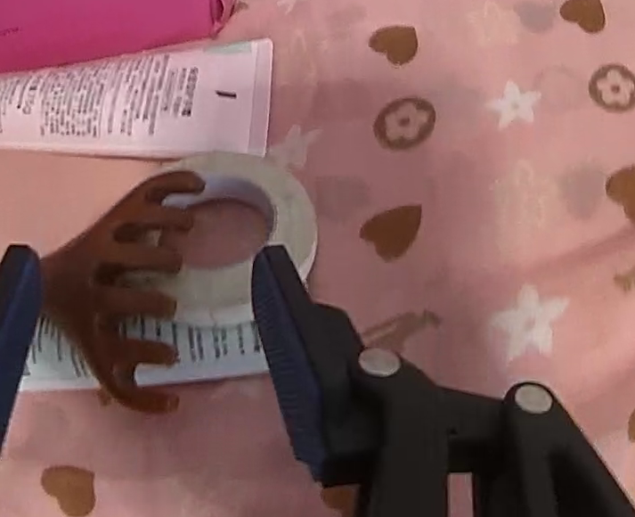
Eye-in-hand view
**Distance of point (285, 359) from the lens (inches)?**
3.9 inches.

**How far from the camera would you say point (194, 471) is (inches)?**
5.4 inches.

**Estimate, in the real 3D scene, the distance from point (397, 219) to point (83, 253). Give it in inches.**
3.5 inches.

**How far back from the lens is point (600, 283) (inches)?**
5.3 inches.

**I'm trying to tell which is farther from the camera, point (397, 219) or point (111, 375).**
Point (397, 219).

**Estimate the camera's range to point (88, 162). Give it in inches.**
7.1 inches.

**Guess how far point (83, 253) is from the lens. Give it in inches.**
5.3 inches.

